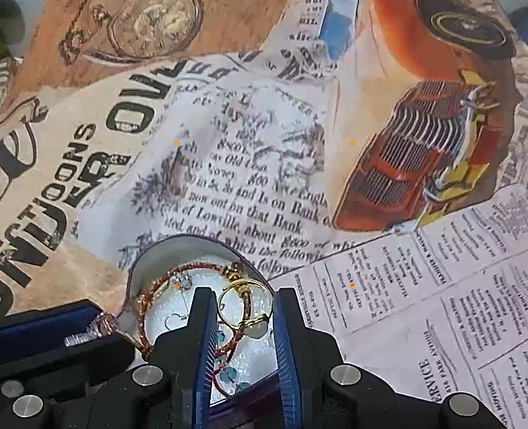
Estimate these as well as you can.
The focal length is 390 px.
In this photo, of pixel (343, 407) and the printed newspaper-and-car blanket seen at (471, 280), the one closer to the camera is pixel (343, 407).
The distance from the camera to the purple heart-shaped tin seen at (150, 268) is 19 cm.
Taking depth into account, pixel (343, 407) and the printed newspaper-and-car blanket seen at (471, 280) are 14 cm apart.
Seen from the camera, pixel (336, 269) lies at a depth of 20 cm.
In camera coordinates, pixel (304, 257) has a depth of 21 cm.
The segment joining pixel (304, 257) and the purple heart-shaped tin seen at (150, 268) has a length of 8 cm.
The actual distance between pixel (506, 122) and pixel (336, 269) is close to 21 cm.
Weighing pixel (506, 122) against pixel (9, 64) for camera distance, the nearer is pixel (506, 122).
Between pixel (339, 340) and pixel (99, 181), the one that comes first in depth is pixel (339, 340).
